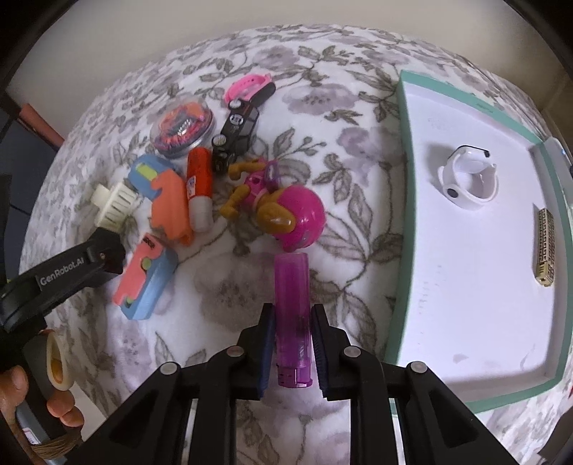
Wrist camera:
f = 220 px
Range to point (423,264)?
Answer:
5.2 in
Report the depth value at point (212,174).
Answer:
6.4 in
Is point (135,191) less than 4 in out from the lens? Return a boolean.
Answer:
false
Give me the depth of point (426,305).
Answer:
4.9 in
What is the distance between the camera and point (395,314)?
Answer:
4.8 in
